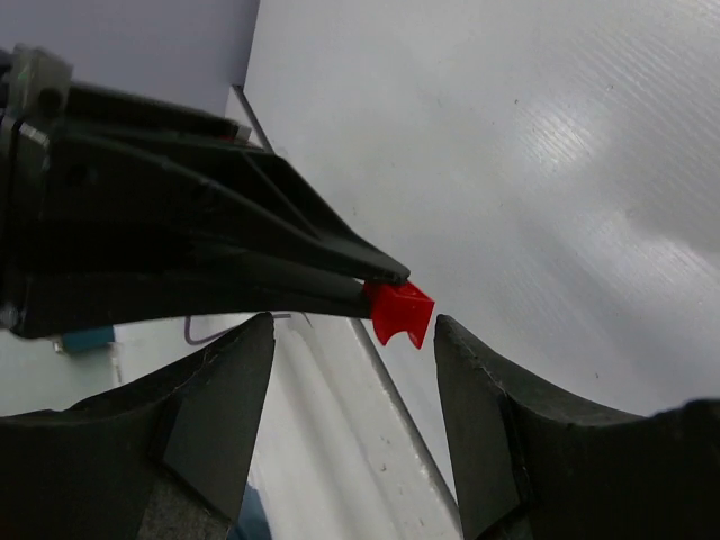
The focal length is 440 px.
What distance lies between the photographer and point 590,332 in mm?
266

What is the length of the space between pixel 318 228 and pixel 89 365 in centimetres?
287.3

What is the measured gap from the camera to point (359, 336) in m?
0.490

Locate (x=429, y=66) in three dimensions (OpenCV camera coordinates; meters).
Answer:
(0.049, -0.165, 0.360)

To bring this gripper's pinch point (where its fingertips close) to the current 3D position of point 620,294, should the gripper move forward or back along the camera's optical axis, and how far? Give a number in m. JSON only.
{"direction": "forward", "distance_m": 0.099}

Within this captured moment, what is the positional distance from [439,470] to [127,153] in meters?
0.384

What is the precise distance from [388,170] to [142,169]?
0.319 meters

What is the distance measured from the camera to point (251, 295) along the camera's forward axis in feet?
0.506

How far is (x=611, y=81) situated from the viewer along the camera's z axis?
9.49 inches

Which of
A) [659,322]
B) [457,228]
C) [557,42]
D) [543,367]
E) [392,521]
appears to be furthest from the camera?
[392,521]

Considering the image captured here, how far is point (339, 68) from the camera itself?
0.477m

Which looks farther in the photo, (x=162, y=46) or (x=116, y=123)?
(x=162, y=46)

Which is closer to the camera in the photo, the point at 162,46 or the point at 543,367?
the point at 543,367

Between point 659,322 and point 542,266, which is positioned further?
point 542,266

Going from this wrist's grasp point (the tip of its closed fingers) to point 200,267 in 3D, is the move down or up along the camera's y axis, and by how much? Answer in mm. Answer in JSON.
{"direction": "up", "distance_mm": 19}

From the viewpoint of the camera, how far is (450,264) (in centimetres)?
36.3

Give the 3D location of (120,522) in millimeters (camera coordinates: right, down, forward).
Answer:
(-36, 37, 63)

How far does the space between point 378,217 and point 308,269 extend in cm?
27.8

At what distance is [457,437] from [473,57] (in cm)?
29.4

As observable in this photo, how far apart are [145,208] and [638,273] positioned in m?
0.240

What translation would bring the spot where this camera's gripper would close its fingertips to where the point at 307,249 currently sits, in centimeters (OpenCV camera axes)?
(-1.6, -2.5, 0.1)

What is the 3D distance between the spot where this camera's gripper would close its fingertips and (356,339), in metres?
0.349

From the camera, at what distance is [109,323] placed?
13.3 centimetres

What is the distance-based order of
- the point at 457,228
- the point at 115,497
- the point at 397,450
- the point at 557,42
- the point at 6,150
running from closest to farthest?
the point at 115,497, the point at 6,150, the point at 557,42, the point at 457,228, the point at 397,450

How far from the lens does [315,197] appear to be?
0.184 m

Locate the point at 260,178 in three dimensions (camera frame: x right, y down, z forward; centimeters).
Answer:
(-4.1, -3.4, 16.6)

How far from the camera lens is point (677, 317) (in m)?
0.225
